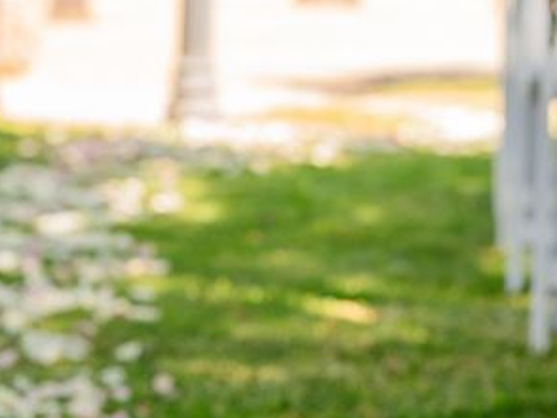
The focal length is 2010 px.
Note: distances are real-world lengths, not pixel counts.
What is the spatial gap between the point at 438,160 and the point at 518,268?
140 inches

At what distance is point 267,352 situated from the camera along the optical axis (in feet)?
16.5

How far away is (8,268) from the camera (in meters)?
6.07

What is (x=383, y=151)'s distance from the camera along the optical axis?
395 inches

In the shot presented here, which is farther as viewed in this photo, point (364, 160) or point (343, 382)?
point (364, 160)

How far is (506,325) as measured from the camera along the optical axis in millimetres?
5397

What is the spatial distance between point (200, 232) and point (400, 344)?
2.14 m

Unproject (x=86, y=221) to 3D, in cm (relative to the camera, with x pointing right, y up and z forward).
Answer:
(-69, -4, 726)

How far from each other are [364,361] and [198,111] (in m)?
6.19

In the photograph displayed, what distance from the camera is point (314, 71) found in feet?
48.9

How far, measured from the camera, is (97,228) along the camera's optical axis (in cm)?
716

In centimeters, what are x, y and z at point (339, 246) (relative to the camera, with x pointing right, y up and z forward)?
(21, -13, 698)

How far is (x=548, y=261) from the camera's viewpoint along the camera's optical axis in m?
4.90

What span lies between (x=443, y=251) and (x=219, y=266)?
34.3 inches

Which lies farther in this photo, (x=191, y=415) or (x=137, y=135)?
(x=137, y=135)

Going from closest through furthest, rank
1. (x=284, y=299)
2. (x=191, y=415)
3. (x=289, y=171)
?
(x=191, y=415) → (x=284, y=299) → (x=289, y=171)

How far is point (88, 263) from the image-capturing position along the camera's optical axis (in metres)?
6.33

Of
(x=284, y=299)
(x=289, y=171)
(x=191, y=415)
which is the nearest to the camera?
(x=191, y=415)

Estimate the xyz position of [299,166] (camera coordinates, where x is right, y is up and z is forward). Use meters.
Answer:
(0.10, 0.20, 9.20)

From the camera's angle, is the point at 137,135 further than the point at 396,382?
Yes

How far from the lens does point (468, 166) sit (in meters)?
9.25

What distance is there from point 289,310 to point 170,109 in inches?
222

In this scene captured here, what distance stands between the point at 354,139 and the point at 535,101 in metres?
4.75
